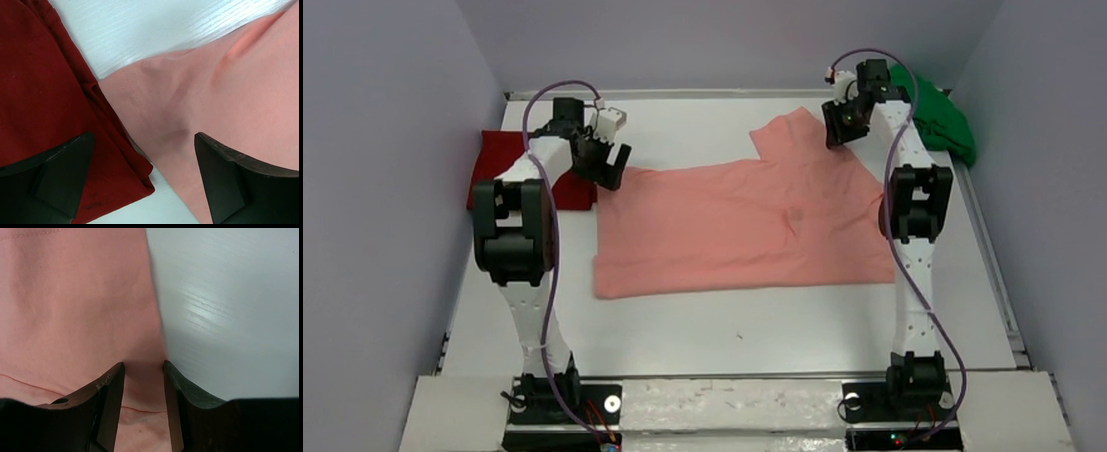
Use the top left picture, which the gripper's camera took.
Question: Sideways, where's the red shirt at (x=42, y=93) compared to the fingertips? Reply in plain English.
Answer: Close to 8.0 cm to the left.

Question: Tell me whether the jaws would still fall short of the red shirt at (x=42, y=93) once pushed 1 cm along their axis. Yes or no?
Answer: yes

